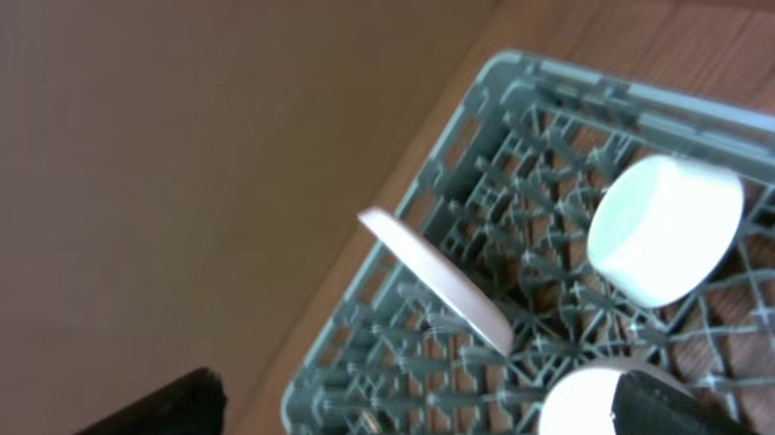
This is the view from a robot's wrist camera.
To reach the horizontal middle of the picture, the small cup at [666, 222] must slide left.
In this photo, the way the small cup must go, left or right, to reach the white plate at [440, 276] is left.
